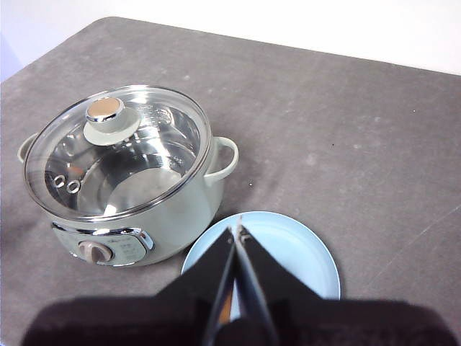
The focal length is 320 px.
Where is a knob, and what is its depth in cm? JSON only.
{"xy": [95, 252], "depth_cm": 38.8}
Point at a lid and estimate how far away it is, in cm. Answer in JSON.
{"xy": [108, 178], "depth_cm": 52.3}
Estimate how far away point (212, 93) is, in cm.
70.2
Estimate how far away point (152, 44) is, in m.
0.862
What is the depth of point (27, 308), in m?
0.433
